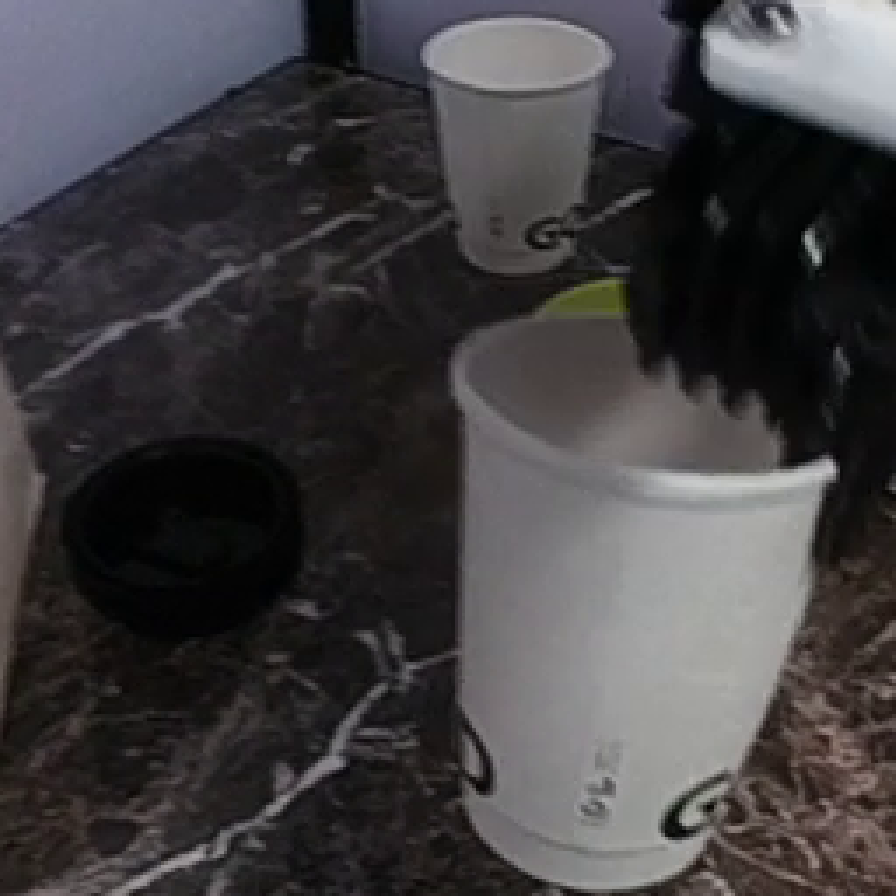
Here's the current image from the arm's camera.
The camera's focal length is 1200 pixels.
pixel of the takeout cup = (x=635, y=628)
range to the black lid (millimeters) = 445
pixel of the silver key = Not visible.
